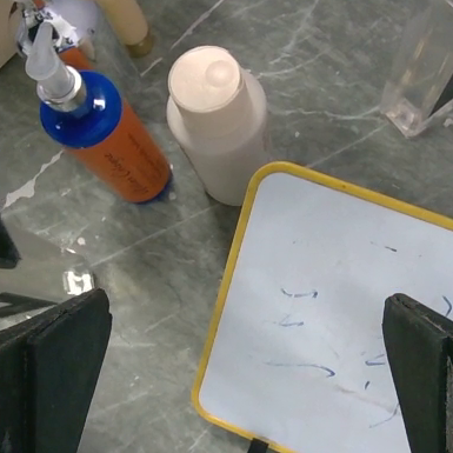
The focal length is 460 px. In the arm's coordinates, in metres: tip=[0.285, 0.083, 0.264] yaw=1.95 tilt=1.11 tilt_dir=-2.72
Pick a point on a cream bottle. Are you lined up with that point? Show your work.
Cream bottle: pixel (217, 112)
Spot straight below the gripper: (281, 326)
Offset right in the image ~ -0.035 m
Offset up in the image ~ 0.125 m
Image right, in the arm's axes = (cos(yaw), sin(yaw)) = (cos(1.95), sin(1.95)) = (-0.370, 0.929)
Image up, in the arm's axes = (-sin(yaw), cos(yaw)) = (-0.929, -0.370)
Move = offset right * image right + offset up * image up = -0.035 * (-0.370, 0.929) + 0.125 * (-0.929, -0.370) = (-0.103, -0.079) m
Goal = tip + move = (0.285, 0.083) + (-0.103, -0.079) = (0.182, 0.004) m
Distance to move = sqrt((-0.103)**2 + (-0.079)**2) = 0.130 m
Lined up (within 0.02 m)? 0.130 >= 0.02, so no
